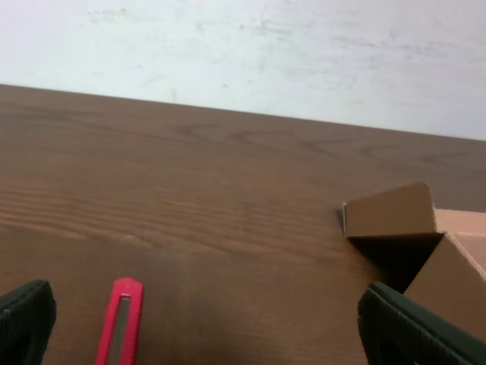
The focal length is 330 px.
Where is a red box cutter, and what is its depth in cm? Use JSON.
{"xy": [116, 346], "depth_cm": 23.0}
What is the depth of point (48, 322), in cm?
9.9
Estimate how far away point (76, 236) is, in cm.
31.4
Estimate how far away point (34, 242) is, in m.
0.30
